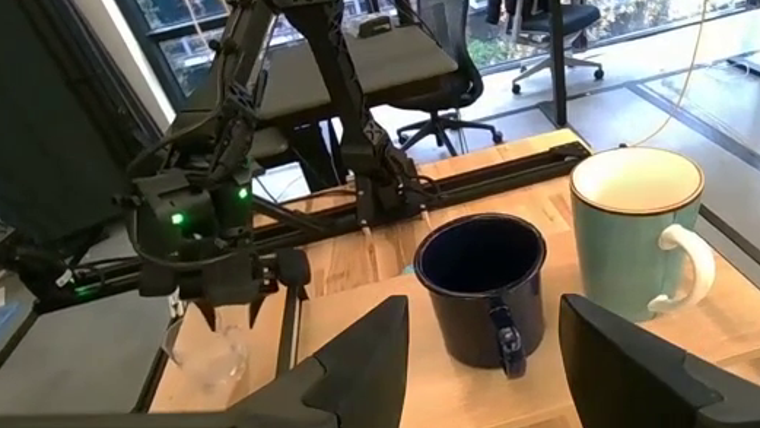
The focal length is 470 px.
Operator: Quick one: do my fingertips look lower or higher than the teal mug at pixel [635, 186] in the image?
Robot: Lower.
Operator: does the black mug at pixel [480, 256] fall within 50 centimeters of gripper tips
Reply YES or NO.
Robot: YES.
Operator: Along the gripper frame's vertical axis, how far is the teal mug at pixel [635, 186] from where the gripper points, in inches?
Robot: 1.3 inches down.
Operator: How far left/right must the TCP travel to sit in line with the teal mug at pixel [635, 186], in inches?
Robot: 5.1 inches right.
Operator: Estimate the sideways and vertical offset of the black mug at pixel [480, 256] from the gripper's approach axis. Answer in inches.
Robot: 0.8 inches right and 4.3 inches down.
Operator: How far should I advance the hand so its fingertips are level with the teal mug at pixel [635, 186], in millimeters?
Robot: Approximately 241 millimeters.
